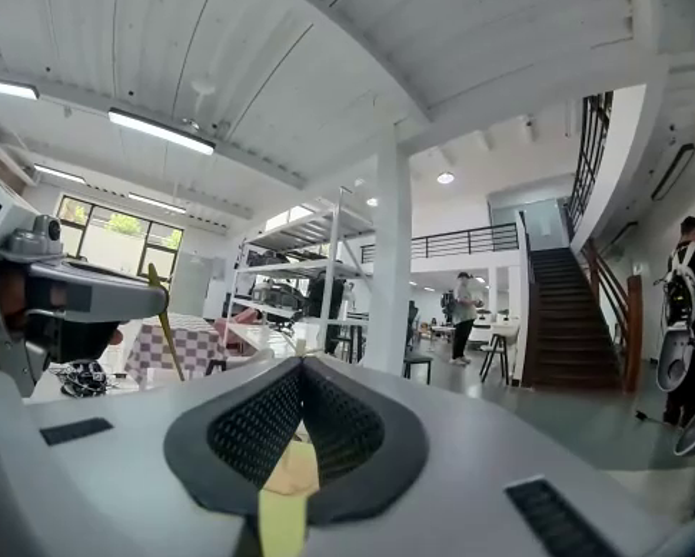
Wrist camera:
If you stretched a string from point (x=160, y=105) straight to point (x=422, y=128), how long would it be in m? Answer: 2.64
From where the camera is, is point (x=499, y=239) the more distant one compared to point (x=283, y=292)? True or false? Answer: true
Which sits further from the lens, point (x=424, y=218) or point (x=160, y=105)? Answer: point (x=424, y=218)
How far does point (x=422, y=128) lie from the point of view of this shot in m? Answer: 1.62
What's the as-the-crow-flies distance from point (x=499, y=239) to point (x=228, y=254) in m? Answer: 7.71
camera-to-point (x=228, y=254) minus camera-to-point (x=276, y=262) in m? Answer: 2.60
distance from point (x=424, y=218) to point (x=276, y=262) in m? Answer: 6.42
